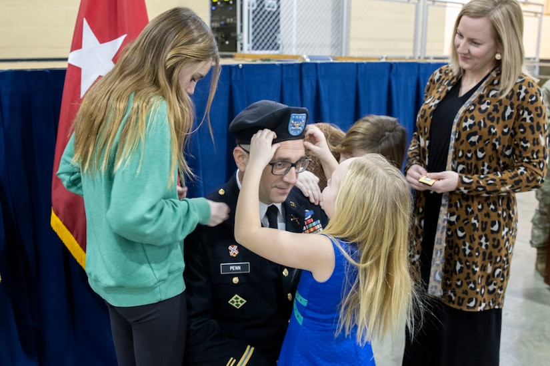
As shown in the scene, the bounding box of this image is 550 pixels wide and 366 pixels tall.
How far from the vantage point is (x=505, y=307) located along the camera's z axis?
362 centimetres

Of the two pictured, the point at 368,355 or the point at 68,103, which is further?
the point at 68,103

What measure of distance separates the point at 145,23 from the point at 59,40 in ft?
8.09

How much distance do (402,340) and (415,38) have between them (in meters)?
3.21

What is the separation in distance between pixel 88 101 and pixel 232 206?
0.56m

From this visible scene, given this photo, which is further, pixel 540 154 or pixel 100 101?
pixel 540 154

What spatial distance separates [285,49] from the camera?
207 inches

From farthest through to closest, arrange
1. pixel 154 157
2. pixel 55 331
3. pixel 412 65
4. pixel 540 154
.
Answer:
pixel 412 65 → pixel 55 331 → pixel 540 154 → pixel 154 157

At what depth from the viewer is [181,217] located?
1458mm

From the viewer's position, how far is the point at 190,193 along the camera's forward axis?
2734 millimetres

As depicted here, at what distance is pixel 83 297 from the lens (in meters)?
2.55

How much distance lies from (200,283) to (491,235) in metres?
1.19

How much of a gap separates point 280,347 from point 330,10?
4.81m

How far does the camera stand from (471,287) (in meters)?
2.11

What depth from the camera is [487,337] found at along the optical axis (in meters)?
2.17

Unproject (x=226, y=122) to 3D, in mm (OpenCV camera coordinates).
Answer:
(-259, -325, 2727)

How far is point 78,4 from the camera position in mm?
4207

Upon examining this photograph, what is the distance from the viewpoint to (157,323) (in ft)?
5.16

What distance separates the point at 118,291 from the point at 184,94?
63 cm

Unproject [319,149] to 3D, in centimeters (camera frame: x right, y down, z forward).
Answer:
(17, -13, 200)

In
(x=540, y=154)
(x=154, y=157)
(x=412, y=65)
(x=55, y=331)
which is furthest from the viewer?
(x=412, y=65)

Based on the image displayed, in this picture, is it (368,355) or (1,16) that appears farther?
(1,16)

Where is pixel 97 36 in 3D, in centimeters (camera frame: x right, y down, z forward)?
(-75, -62, 216)
